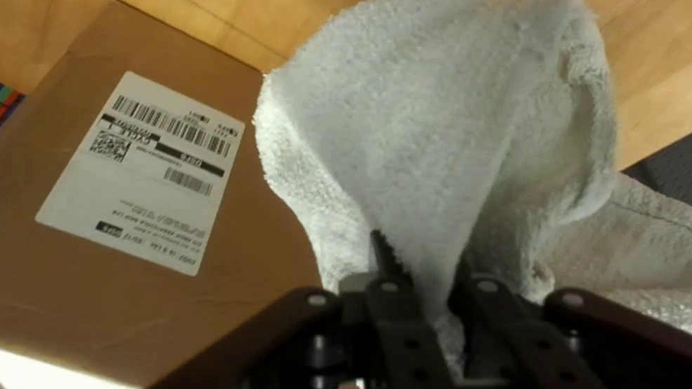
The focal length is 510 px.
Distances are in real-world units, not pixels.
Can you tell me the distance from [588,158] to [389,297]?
0.250 ft

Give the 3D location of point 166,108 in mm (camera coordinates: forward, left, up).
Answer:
(381, 136, 65)

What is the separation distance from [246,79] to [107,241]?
225mm

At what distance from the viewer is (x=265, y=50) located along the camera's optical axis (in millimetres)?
478

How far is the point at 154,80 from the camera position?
395 millimetres

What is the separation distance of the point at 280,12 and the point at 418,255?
359mm

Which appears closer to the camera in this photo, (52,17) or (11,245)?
(11,245)

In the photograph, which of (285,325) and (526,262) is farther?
(526,262)

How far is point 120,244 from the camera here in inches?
11.71

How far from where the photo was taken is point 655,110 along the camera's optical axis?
1.580 ft

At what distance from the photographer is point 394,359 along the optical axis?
0.093 m

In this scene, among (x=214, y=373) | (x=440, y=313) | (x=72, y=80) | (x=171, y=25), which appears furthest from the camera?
(x=171, y=25)

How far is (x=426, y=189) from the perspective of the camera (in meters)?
0.146

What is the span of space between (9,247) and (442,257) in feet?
0.792

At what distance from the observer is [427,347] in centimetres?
9.8

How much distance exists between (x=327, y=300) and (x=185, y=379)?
38mm

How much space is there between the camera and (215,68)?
454 millimetres

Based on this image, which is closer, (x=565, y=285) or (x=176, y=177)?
(x=565, y=285)

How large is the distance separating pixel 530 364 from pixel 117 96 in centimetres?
35.1

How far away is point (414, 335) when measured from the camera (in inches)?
3.98

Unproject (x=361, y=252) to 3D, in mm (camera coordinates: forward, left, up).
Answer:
(165, -5, -19)

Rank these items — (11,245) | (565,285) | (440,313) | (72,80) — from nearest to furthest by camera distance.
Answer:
(440,313) < (565,285) < (11,245) < (72,80)

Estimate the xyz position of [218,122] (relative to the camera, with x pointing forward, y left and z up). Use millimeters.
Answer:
(401, 101, 57)
